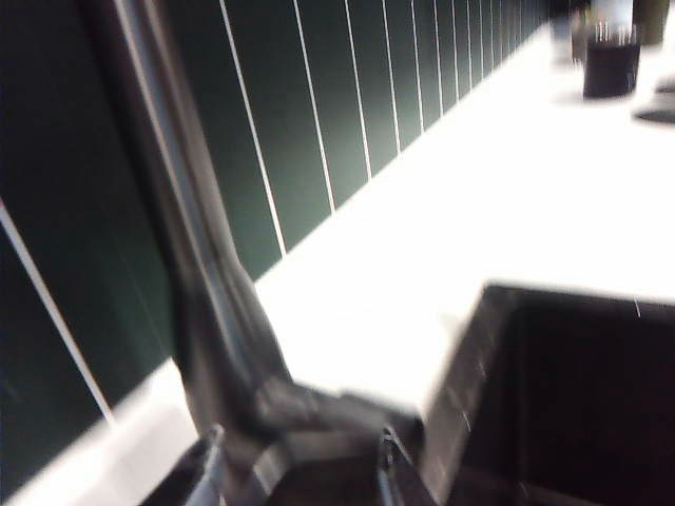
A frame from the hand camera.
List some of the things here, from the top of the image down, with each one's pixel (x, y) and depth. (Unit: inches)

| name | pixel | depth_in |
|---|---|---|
| black cup | [613, 54] | 29.1 |
| black sink | [575, 405] | 14.9 |

